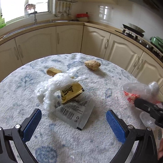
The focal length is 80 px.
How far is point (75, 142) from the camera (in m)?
0.100
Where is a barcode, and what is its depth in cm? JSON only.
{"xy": [74, 112], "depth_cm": 13.1}
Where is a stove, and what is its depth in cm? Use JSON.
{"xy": [128, 36], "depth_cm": 55.9}
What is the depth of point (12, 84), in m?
0.164
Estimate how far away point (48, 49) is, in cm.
73.3
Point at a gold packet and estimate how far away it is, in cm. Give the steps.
Position in the image: (70, 92)
Opposite edges: (61, 97), (81, 85)
Size in pixels = sqrt((81 - 61)^2 + (97 - 85)^2) = 23 px
Real size ≈ 3.9 cm
Distance from the camera = focal length * real size / size in pixels = 80 * 3.9 / 23 = 13.6 cm
